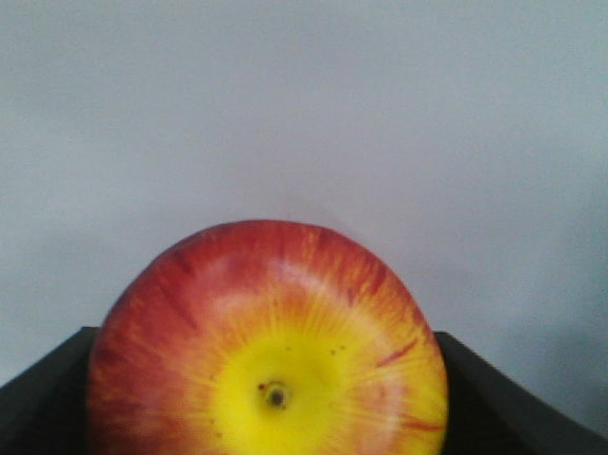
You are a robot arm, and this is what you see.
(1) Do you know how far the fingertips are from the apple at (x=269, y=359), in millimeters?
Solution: about 29 millimeters
